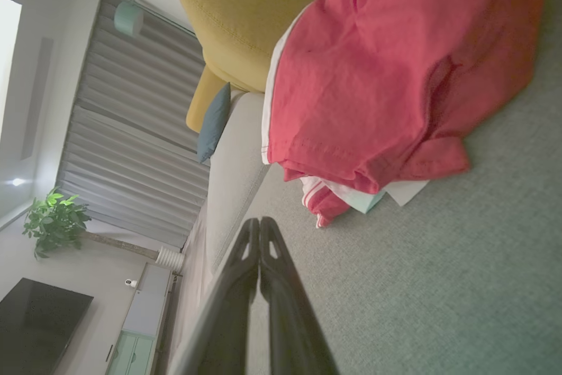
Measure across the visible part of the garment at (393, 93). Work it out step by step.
Actual span ≈ 17.6 cm
Endpoints: (265, 93), (516, 93)
Span in the image = 516 - 265 = 251 px
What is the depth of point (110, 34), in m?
3.176
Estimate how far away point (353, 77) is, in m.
0.175
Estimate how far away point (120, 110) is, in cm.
355.1
